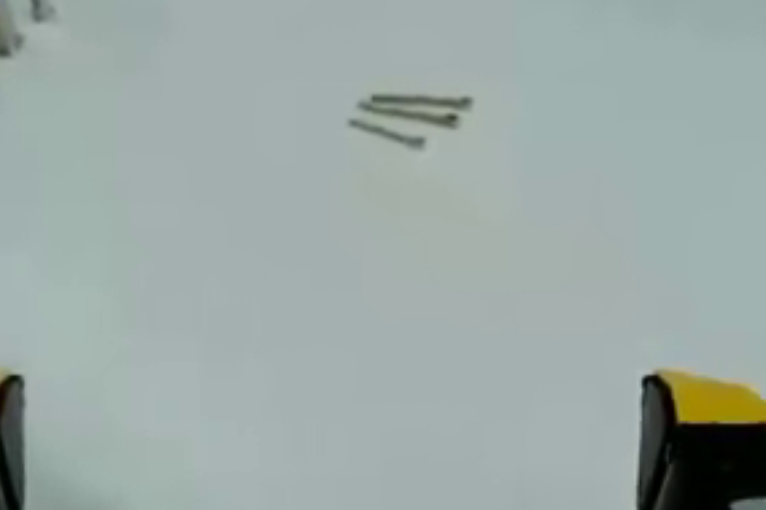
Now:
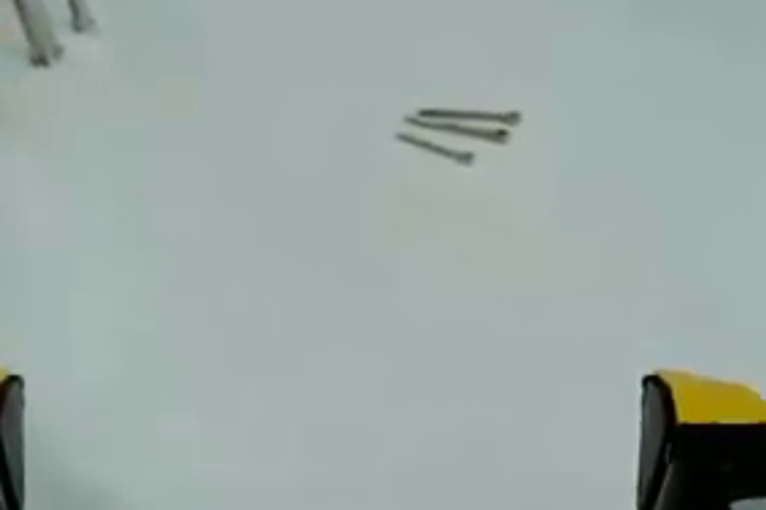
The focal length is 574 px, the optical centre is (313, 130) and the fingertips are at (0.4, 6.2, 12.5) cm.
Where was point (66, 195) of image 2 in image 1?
[33, 183]
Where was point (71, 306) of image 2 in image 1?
[43, 296]
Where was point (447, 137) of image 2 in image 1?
[399, 122]
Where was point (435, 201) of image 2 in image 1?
[400, 190]
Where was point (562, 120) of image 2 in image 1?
[524, 107]
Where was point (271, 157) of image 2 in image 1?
[230, 145]
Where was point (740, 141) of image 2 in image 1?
[700, 130]
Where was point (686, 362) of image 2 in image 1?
[681, 362]
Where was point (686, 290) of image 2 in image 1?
[651, 281]
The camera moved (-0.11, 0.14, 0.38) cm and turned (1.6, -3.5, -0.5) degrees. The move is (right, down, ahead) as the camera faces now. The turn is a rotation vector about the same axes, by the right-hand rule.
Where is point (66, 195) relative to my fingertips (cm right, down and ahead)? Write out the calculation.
In image 1: (33, 183)
Lens distortion: too large to triangulate
Depth ≈ 26.8 cm
Right of the camera ≈ -12.4 cm
Down from the camera ≈ 3.3 cm
Offset = (right, down, depth) − fingertips = (-12.4, 3.3, 26.8) − (0.4, 6.2, 12.5) = (-12.8, -2.9, 14.3) cm
Would closing now pinch that exact spot? no
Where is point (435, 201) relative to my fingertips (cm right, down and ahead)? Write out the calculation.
In image 1: (400, 190)
Lens distortion: small
With the camera's turn undone = (400, 190) rotated by (-1.6, 3.5, 0.5) degrees = (436, 208)
Disparity in y = 208 − 201 = 7 px, too small to triangulate
Depth ≈ 24.3 cm
Right of the camera ≈ 5.3 cm
Down from the camera ≈ 3.1 cm
Offset = (right, down, depth) − fingertips = (5.3, 3.1, 24.3) − (0.4, 6.2, 12.5) = (4.9, -3.1, 11.8) cm
Would closing now pinch that exact spot? no
